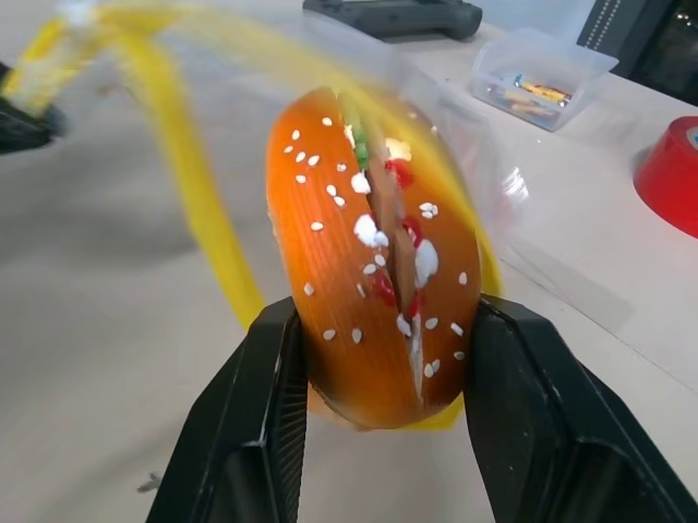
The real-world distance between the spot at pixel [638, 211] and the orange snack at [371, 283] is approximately 32.3 centimeters.
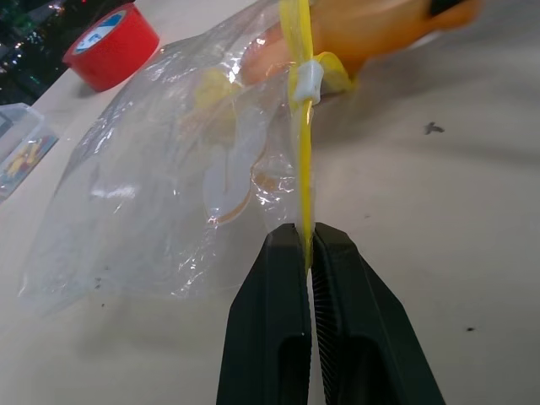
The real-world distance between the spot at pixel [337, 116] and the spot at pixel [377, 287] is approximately 11.8 centimeters.
